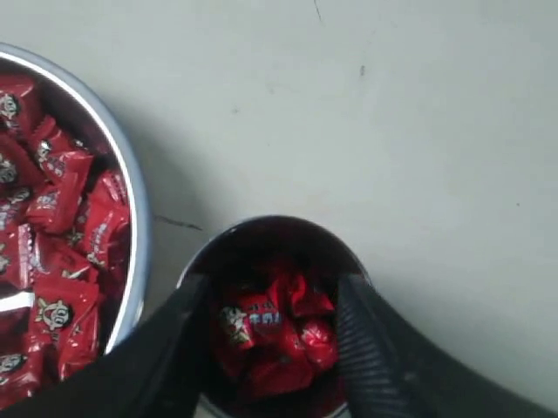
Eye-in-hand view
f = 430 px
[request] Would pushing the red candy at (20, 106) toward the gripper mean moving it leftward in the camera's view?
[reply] No.
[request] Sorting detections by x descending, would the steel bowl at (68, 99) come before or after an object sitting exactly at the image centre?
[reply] After.
